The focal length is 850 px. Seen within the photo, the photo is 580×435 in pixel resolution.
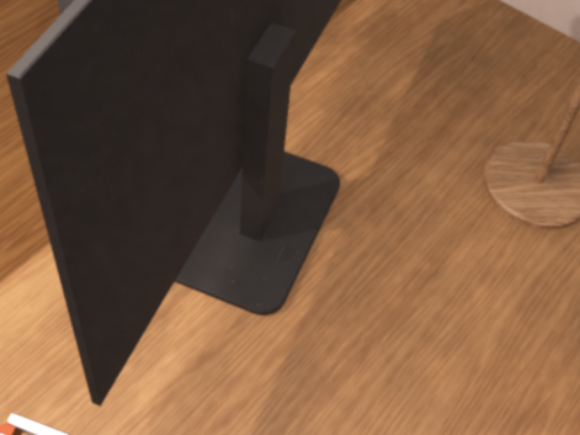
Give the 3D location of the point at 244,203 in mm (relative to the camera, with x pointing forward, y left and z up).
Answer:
(913, 49, 15)

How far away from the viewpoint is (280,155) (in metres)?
0.90

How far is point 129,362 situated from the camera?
871mm

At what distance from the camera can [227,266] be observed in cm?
93.4

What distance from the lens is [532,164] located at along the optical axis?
104.8 cm

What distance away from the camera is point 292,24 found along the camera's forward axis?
85.5cm

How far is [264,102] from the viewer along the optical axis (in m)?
0.78

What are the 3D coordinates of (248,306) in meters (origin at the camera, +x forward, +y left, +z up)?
(0.907, 0.044, -0.094)

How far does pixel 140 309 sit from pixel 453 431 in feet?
1.13

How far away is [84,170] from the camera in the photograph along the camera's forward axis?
513 mm

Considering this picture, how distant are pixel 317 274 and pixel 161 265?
10.22 inches

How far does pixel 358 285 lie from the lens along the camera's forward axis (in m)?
0.94

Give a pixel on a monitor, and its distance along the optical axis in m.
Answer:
(197, 81), 0.647 m
